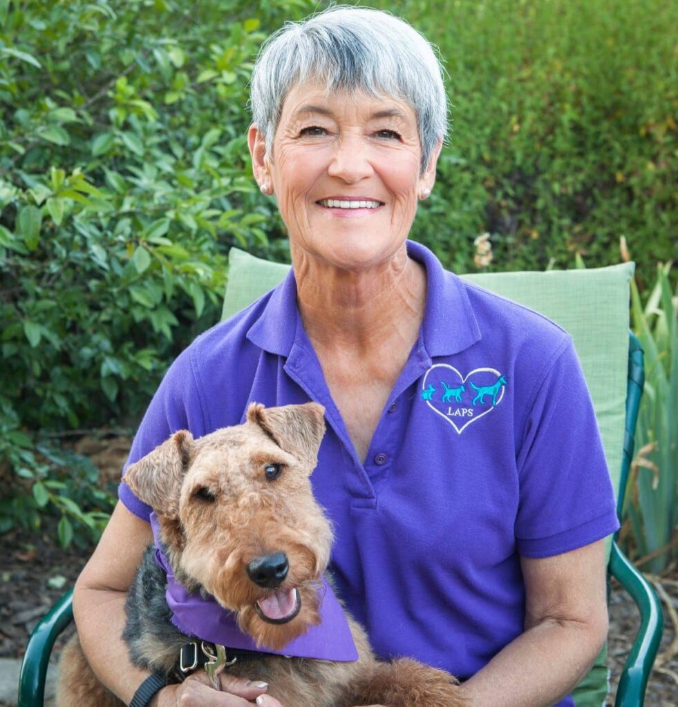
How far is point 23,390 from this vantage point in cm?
485

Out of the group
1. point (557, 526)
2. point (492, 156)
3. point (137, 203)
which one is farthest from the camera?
point (492, 156)

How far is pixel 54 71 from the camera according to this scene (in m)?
4.53

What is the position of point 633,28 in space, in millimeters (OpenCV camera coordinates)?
(2191, -2419, 6973)

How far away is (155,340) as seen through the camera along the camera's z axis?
16.8 feet

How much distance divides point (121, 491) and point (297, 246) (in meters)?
0.83

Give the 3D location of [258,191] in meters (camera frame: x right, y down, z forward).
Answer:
(-0.41, -0.84, 4.85)

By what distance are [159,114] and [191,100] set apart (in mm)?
183

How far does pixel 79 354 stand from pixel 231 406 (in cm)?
213

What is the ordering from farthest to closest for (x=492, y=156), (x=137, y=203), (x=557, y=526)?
(x=492, y=156)
(x=137, y=203)
(x=557, y=526)

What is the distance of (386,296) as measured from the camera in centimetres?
254

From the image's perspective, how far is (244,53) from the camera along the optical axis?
4.21 metres

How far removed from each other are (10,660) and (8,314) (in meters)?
1.46

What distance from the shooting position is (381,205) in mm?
2375

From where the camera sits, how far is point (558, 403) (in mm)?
2404

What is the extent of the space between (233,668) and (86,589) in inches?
26.1

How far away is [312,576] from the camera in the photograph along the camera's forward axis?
1.93 metres

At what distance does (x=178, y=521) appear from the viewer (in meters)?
2.09

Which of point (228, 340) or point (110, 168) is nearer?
point (228, 340)

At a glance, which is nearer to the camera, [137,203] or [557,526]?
[557,526]

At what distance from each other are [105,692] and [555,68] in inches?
229

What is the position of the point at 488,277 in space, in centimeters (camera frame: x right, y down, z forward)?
(54, -28, 341)
